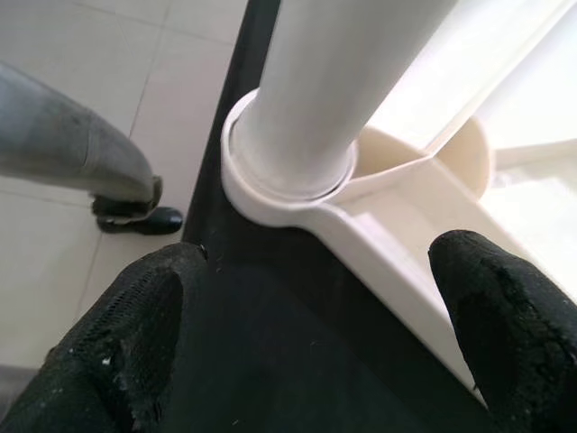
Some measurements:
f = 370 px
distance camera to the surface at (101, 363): 2.3 inches
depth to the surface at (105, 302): 2.7 inches
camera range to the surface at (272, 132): 6.4 inches
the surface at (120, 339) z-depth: 2.4 inches
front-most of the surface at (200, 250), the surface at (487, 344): the surface at (487, 344)
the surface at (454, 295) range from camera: 3.5 inches
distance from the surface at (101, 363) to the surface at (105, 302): 0.5 inches
